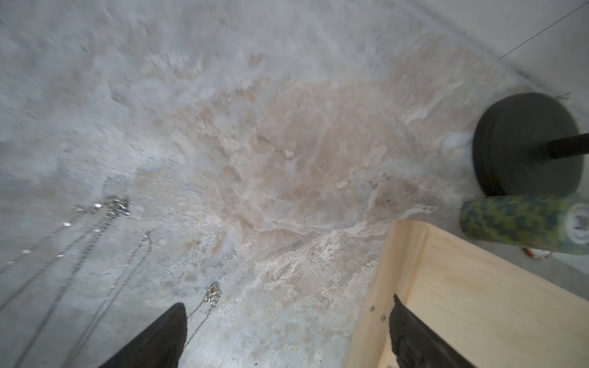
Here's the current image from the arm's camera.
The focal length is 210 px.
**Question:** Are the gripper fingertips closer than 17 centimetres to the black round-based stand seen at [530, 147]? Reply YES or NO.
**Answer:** NO

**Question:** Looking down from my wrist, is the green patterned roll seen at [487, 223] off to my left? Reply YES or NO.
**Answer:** NO

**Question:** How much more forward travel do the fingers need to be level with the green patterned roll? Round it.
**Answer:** I'd say 9 centimetres.

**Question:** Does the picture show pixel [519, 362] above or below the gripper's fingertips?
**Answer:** Pixel [519, 362] appears below the gripper's fingertips in the picture.

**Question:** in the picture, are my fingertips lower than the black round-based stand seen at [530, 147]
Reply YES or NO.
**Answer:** YES.

